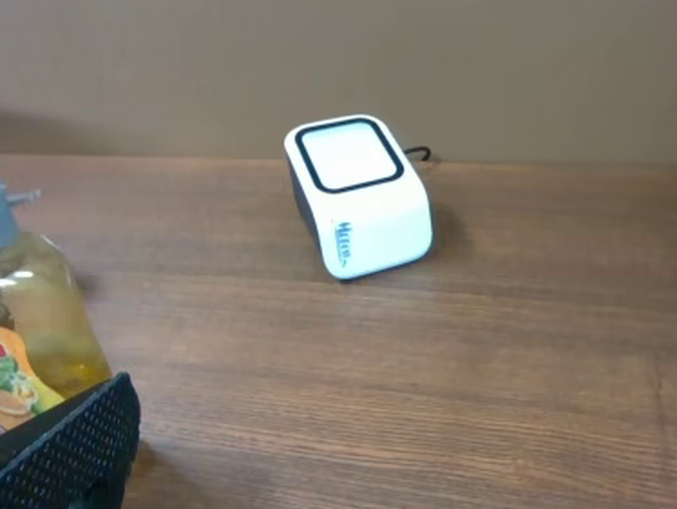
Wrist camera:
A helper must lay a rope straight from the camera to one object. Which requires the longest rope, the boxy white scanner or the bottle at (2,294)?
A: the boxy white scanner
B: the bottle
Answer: A
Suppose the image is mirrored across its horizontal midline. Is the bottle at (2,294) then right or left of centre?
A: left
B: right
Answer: A
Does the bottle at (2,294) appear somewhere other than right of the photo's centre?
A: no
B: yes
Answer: B
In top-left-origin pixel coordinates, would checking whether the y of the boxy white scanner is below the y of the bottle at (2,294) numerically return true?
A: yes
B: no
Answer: A
